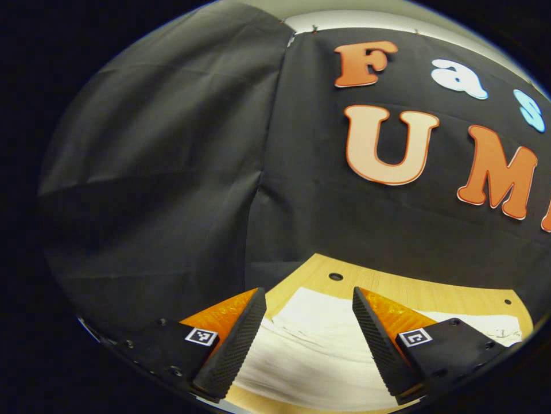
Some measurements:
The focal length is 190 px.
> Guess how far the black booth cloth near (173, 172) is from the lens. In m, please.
0.478 m
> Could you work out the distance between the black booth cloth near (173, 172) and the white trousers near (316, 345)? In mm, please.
641 mm
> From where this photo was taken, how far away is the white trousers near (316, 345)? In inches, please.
12.1 in
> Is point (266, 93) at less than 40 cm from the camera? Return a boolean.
false
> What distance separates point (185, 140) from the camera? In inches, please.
18.6 in
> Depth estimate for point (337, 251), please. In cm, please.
68.3 cm
